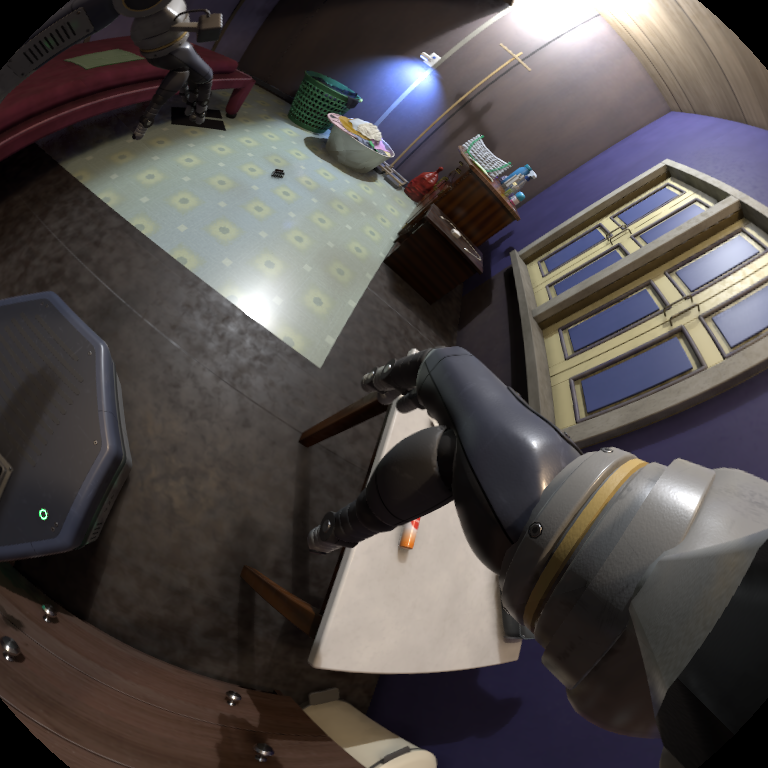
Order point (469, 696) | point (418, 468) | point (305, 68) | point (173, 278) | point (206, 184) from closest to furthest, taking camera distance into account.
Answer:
point (418, 468) < point (469, 696) < point (173, 278) < point (206, 184) < point (305, 68)

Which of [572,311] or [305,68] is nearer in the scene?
[572,311]

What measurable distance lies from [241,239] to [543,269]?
149.1 centimetres

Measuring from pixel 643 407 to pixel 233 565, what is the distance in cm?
110.5

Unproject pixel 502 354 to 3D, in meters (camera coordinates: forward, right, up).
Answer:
(1.235, 0.519, 0.129)

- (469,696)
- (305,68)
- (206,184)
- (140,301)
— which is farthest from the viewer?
(305,68)

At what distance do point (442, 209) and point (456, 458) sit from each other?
5.403 feet

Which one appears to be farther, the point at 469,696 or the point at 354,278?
the point at 354,278

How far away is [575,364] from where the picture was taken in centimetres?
91.1

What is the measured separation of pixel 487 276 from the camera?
5.898 ft

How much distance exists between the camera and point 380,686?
609mm

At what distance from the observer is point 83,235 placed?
1.743 feet

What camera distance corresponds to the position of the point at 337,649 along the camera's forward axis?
9.35 inches

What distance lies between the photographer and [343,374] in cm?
104.3

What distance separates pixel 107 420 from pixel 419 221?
5.184 feet

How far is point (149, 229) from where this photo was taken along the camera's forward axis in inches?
27.97

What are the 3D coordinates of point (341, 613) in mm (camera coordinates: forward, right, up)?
(262, -47, -256)

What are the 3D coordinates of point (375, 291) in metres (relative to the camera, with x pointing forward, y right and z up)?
(1.339, -0.039, 0.428)

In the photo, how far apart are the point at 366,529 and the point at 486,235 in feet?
5.51

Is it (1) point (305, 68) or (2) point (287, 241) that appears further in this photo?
(1) point (305, 68)

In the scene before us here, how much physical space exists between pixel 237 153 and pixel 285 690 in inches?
86.23

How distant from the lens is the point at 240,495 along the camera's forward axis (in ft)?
2.21

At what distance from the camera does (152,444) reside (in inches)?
22.50
